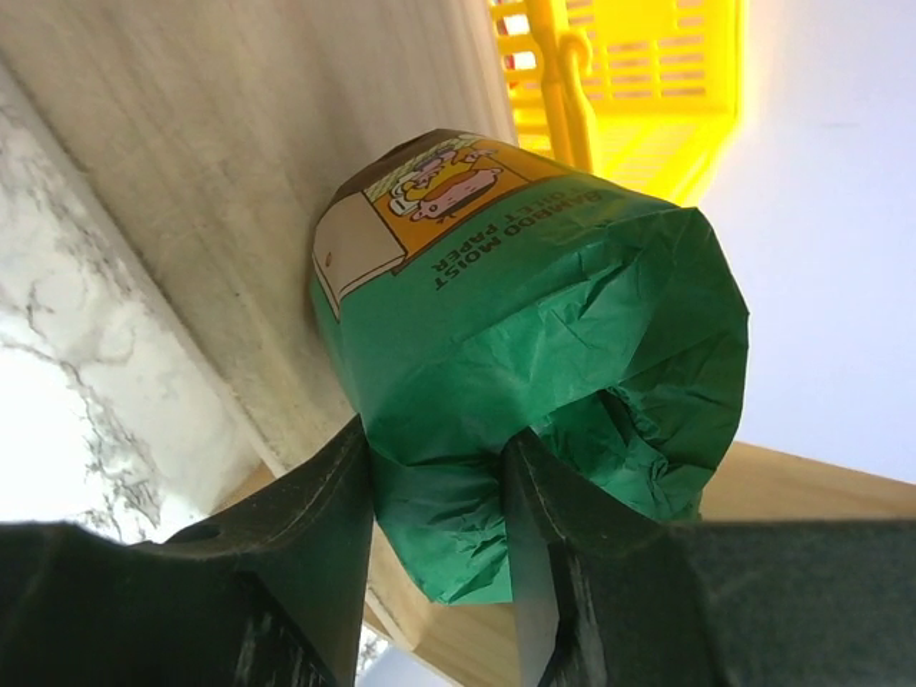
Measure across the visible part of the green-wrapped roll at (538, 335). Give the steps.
Real size ≈ 8.9 cm
Edges: (359, 414), (724, 255)
Apparent size = √((724 − 359)² + (414 − 255)²) = 398 px
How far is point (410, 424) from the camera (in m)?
0.119
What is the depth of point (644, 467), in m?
0.153
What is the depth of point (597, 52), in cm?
56.1
